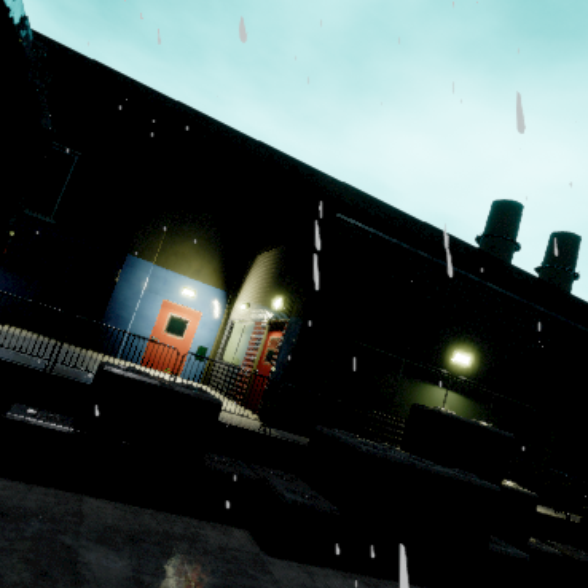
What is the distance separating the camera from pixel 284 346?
12.0 m

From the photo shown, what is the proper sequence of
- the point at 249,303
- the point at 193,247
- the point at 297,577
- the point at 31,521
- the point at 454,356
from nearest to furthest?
the point at 31,521
the point at 297,577
the point at 454,356
the point at 249,303
the point at 193,247

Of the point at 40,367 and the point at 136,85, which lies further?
the point at 136,85

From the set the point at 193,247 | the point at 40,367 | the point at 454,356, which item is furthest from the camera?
the point at 193,247

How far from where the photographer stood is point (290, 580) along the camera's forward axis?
21.9 ft

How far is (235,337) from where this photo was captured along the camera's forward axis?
1782cm

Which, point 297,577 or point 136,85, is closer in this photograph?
point 297,577

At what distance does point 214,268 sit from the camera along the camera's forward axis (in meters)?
19.1

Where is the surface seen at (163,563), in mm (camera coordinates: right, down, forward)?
(-1526, 3158, 5964)

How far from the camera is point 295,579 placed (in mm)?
6776

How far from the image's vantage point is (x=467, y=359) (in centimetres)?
1307

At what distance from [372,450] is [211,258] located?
12.4 meters

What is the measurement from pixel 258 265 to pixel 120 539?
1229 cm

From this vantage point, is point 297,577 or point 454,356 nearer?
point 297,577

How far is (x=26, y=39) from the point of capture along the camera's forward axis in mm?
2727

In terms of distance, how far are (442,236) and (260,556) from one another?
57.4 feet

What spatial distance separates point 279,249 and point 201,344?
5.16 meters

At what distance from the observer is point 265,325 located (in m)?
14.7

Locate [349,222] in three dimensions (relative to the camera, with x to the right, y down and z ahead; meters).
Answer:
(1.32, -1.68, 12.00)

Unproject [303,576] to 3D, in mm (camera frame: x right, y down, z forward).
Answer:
(136, 3880, 6981)

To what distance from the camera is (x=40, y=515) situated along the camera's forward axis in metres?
6.20

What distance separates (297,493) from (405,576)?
7.01 metres

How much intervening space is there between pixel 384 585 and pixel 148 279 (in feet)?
43.9
